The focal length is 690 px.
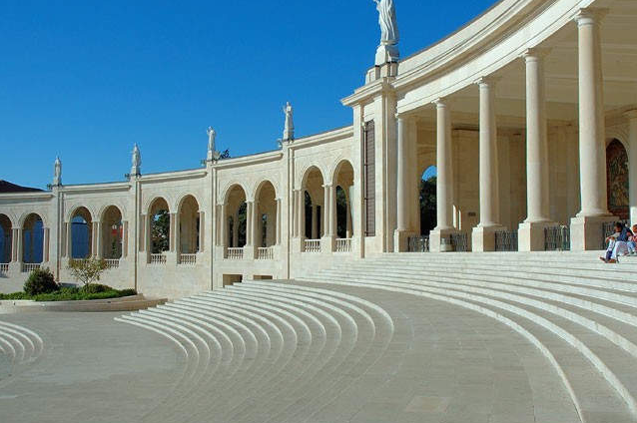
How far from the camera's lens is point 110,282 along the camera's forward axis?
204 feet

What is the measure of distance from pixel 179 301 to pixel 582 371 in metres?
30.0

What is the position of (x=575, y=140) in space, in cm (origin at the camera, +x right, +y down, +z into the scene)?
(1450, -402, 3912)

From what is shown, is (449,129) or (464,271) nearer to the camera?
(464,271)

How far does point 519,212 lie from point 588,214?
19.7m

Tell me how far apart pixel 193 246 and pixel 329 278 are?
34616mm

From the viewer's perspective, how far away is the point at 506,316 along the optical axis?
47.2 ft

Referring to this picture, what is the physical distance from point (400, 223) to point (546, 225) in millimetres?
12498

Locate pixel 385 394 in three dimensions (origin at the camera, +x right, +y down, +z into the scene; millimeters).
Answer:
(866, 2356, 8901)

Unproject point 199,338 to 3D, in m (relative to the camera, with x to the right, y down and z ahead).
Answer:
(-4.47, 4.77, 25.96)

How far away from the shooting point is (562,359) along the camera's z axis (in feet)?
31.3

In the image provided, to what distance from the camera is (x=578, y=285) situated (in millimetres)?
16115

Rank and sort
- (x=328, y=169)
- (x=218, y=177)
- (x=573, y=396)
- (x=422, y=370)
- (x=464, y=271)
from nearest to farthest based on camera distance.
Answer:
(x=573, y=396), (x=422, y=370), (x=464, y=271), (x=328, y=169), (x=218, y=177)

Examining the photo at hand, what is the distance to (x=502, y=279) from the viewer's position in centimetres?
2019

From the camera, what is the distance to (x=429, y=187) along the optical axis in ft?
230

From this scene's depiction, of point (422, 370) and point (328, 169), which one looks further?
point (328, 169)

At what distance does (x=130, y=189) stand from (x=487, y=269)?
152ft

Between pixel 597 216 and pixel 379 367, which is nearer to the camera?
pixel 379 367

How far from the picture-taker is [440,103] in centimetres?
3306

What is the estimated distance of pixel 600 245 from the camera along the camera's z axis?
68.8 ft

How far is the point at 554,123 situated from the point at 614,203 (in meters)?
5.59

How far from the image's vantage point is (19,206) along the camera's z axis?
222ft

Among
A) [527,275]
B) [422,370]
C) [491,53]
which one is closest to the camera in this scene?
[422,370]
